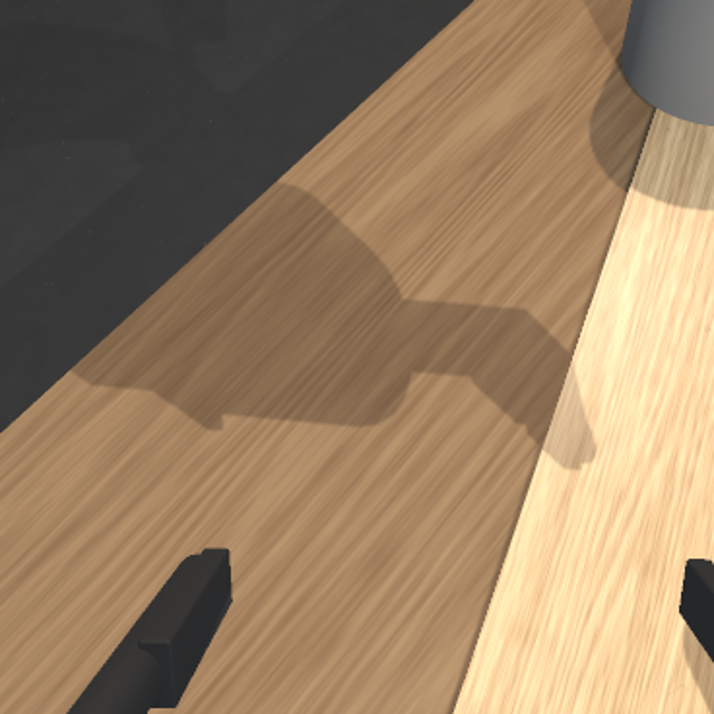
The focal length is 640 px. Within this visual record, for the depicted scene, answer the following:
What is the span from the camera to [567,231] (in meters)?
0.264

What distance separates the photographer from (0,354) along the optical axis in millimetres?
1180

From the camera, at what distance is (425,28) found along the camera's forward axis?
1405mm

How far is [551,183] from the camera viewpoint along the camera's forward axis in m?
0.278

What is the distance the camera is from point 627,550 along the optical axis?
196 millimetres

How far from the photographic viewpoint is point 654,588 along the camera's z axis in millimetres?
189

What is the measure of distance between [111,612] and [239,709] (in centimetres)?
5.7

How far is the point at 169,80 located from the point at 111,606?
143.5 cm

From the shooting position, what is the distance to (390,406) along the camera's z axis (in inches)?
9.46

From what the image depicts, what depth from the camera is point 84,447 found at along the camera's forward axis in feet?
0.840

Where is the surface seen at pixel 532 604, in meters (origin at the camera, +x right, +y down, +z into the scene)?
(0.057, 0.080, 0.194)

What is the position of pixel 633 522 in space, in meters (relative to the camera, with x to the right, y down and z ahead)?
(0.093, 0.056, 0.200)

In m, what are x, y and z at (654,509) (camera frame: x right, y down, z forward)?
(0.100, 0.051, 0.201)

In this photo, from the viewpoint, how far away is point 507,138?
294 mm
